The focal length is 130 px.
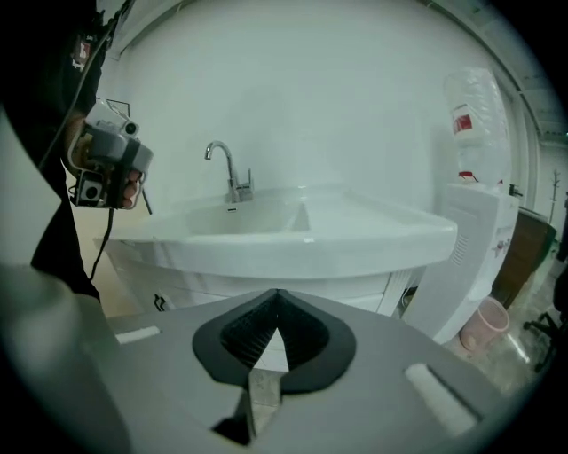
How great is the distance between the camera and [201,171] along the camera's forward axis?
2.153 feet

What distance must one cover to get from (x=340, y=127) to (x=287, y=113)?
9.79 inches

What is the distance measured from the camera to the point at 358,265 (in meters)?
0.139

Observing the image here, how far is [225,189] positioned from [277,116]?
44.3 centimetres

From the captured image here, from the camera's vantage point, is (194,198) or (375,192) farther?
(194,198)

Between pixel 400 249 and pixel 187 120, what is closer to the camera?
pixel 400 249

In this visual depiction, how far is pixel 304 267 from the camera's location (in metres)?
0.148

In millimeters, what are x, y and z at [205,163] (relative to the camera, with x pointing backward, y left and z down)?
(-640, 411, -329)

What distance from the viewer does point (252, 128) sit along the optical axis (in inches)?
21.88

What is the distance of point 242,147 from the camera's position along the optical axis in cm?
59.1

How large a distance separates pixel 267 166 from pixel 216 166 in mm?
283

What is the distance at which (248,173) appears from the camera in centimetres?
62.5

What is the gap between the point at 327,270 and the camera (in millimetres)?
146

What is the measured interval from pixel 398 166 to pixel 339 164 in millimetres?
315

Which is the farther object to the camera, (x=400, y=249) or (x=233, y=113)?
(x=233, y=113)

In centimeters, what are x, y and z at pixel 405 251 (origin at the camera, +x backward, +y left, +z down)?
(-12.3, -14.6, 3.3)

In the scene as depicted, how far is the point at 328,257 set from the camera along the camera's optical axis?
0.460ft
